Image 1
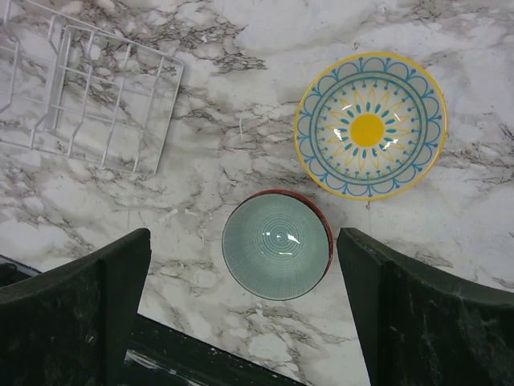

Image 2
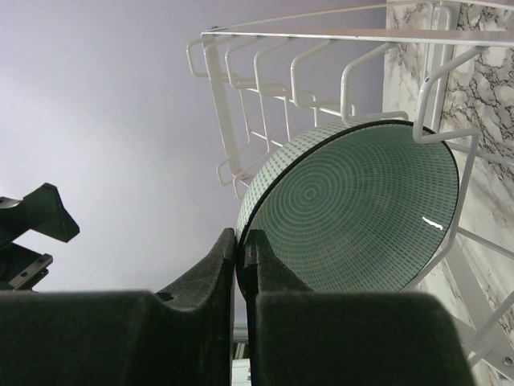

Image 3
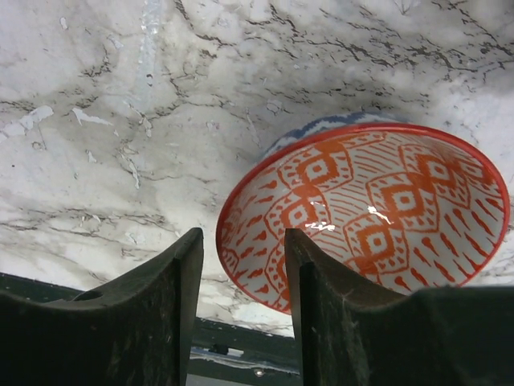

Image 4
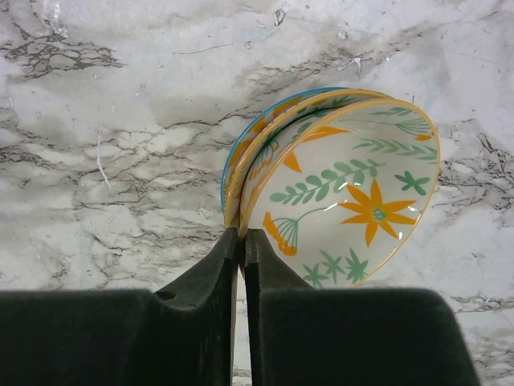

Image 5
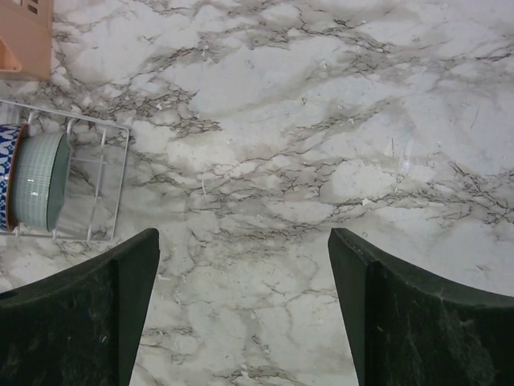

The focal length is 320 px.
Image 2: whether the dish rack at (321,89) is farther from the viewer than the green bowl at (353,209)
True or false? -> True
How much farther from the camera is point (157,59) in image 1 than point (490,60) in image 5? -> 103 millimetres
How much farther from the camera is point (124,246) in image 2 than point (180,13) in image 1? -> 357 millimetres
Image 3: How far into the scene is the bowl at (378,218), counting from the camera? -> Approximately 178 millimetres
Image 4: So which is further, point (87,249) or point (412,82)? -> Point (87,249)
